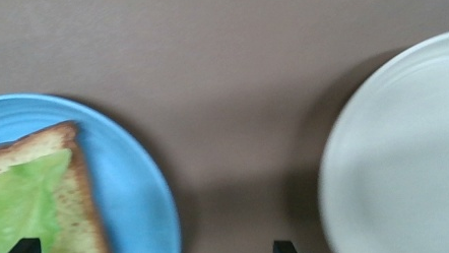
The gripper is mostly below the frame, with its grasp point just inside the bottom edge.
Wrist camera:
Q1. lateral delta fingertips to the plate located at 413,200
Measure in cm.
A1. 16.8 centimeters right.

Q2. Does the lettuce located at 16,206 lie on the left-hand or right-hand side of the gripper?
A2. Left.

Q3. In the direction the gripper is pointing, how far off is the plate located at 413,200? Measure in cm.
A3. 10.2 centimeters.

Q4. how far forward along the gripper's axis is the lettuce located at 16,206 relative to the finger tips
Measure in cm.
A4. 8.7 centimeters.

